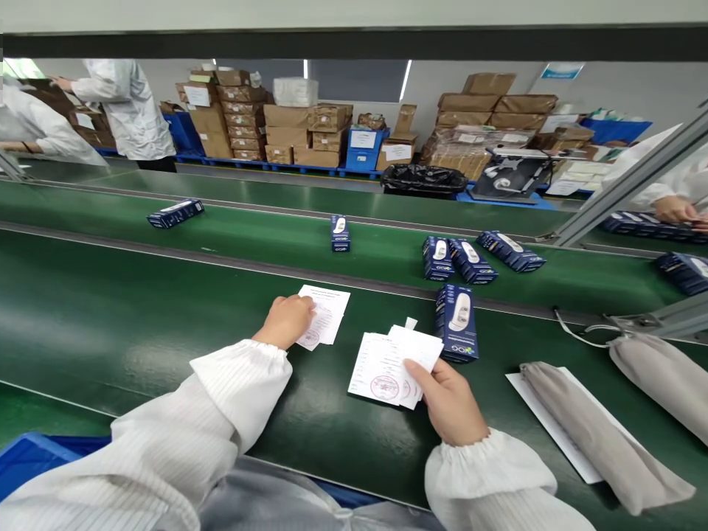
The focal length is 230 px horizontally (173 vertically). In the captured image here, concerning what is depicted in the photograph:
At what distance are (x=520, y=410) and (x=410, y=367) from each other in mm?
186

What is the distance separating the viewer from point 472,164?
3060mm

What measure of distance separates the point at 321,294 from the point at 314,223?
1.122 feet

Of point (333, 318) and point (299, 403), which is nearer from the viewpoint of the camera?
point (299, 403)

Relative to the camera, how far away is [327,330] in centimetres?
40.2

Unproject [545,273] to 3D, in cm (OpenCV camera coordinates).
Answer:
(48.8, 2.9, 66.0)

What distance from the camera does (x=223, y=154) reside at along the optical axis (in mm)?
3327

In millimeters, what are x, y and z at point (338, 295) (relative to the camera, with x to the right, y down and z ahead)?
(-33, 83, 472)

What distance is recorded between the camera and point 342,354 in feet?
1.233

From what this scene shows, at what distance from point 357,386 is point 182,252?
53.6 cm

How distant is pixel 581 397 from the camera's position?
32.9 cm

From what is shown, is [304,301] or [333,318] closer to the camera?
[304,301]

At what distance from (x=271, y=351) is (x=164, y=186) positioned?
2.173 metres

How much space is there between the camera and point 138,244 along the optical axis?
0.547m

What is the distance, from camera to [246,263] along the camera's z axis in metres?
0.521

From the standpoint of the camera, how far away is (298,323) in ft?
1.075

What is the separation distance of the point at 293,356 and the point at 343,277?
0.224 meters

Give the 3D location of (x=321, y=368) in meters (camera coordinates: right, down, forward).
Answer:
(-0.051, 0.214, 0.357)

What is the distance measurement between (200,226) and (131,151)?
1513 mm

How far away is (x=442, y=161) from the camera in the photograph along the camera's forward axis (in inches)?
123.28
